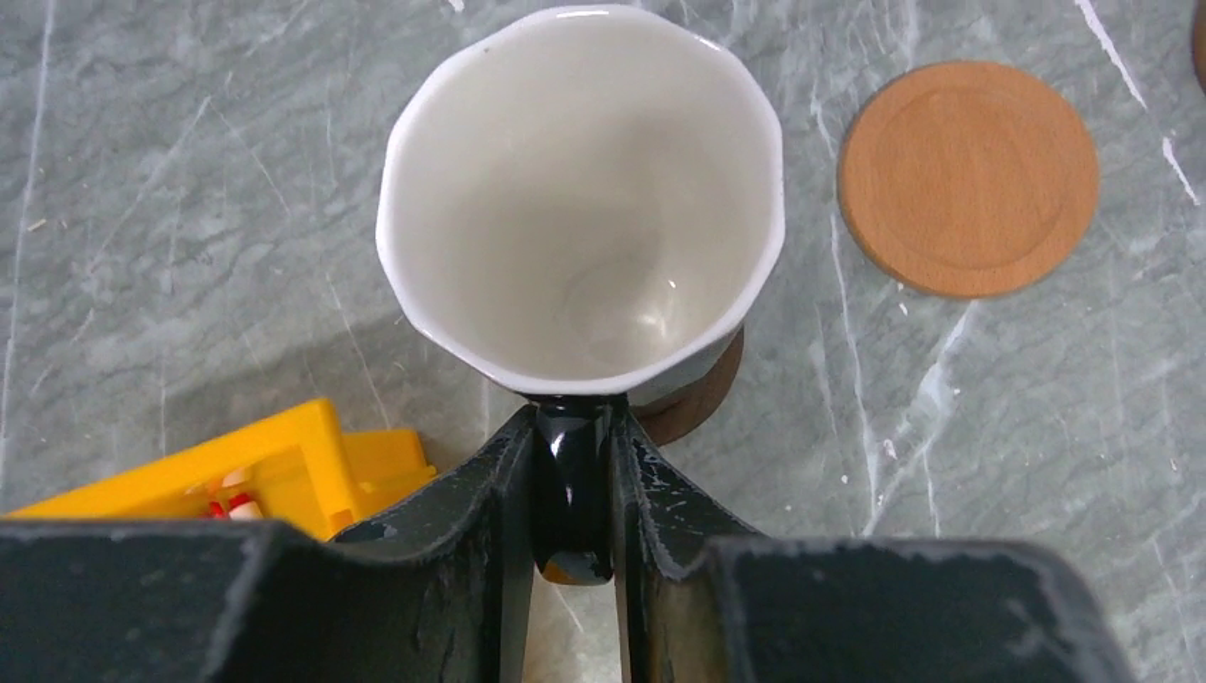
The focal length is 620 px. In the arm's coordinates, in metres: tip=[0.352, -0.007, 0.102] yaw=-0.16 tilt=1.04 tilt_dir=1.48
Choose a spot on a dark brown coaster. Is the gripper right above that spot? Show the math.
Dark brown coaster: pixel (703, 400)
Spot straight below the gripper: (576, 417)
Gap right in the image ≈ 0.034 m
Gap up in the image ≈ 0.009 m
Image right, in the arm's axes = (cos(yaw), sin(yaw)) = (cos(-0.16), sin(-0.16)) = (0.987, -0.159)
Image up, in the arm's axes = (-sin(yaw), cos(yaw)) = (0.159, 0.987)
Move = gap right × image right + gap up × image up = 0.034 × (0.987, -0.159) + 0.009 × (0.159, 0.987) = (0.035, 0.003) m
Goal = tip + move = (0.352, -0.007) + (0.035, 0.003) = (0.387, -0.004) m
Distance to move = √(0.035² + 0.003²) = 0.035 m
Lined up (within 0.02 m)? 0.035 ≥ 0.02, so no
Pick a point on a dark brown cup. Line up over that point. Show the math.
Dark brown cup: pixel (580, 199)
Spot straight below the gripper: (576, 417)
Gap right in the image ≈ -0.002 m
Gap up in the image ≈ 0.060 m
Image right, in the arm's axes = (cos(yaw), sin(yaw)) = (cos(-0.16), sin(-0.16)) = (0.987, -0.159)
Image up, in the arm's axes = (-sin(yaw), cos(yaw)) = (0.159, 0.987)
Move = gap right × image right + gap up × image up = -0.002 × (0.987, -0.159) + 0.060 × (0.159, 0.987) = (0.008, 0.060) m
Goal = tip + move = (0.352, -0.007) + (0.008, 0.060) = (0.360, 0.053) m
Distance to move = √(0.008² + 0.060²) = 0.061 m
Already lined up (within 0.02 m)? 0.061 ≥ 0.02, so no
